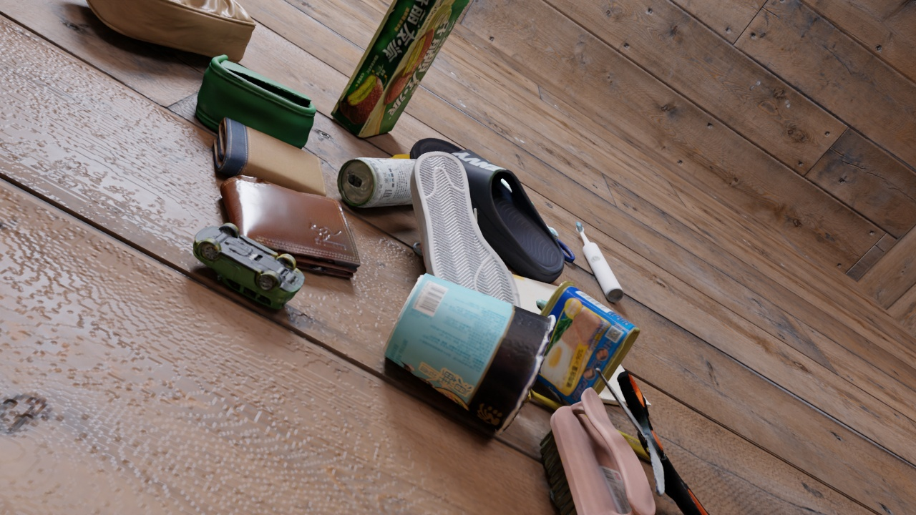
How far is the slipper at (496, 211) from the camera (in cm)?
89.0
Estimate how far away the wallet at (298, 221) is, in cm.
62.2
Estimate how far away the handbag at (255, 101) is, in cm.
77.2
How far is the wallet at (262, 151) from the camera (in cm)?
70.4
